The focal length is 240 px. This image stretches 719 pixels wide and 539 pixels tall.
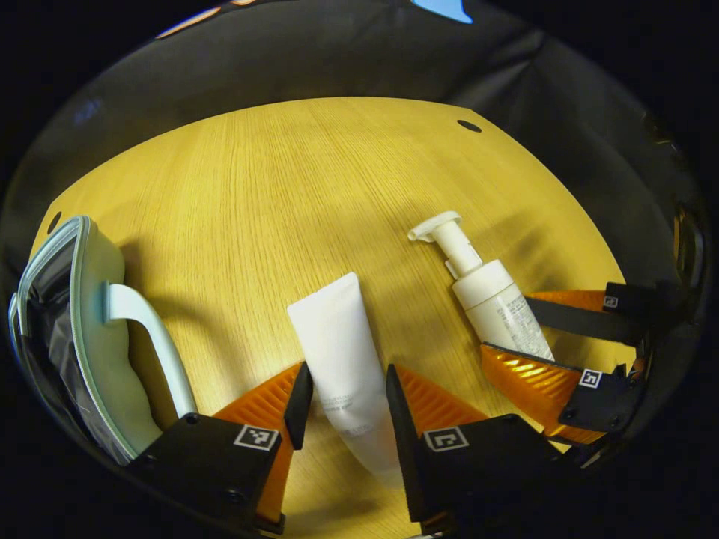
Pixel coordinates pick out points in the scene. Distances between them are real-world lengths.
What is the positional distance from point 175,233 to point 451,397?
25.2 centimetres

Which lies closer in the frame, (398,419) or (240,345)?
(398,419)

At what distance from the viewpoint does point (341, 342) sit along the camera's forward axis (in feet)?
0.43

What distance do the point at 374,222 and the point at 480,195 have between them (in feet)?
0.48

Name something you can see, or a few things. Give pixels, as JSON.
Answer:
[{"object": "curved handle", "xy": [165, 346]}]

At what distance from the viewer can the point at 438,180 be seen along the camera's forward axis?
0.24m

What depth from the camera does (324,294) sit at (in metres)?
0.15

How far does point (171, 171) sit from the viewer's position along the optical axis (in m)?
0.21

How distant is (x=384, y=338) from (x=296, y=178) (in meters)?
0.19

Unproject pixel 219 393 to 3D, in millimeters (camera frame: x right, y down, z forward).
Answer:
(-93, 94, 120)

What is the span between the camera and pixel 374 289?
0.17 m

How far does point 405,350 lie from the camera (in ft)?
0.50

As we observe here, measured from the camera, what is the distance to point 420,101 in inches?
15.96

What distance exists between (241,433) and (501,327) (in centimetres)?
15.5

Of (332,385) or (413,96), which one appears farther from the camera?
(413,96)

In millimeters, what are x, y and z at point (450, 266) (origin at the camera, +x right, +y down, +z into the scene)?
(71, -3, 177)

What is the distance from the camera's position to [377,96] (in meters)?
0.40

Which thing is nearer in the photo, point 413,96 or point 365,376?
point 365,376
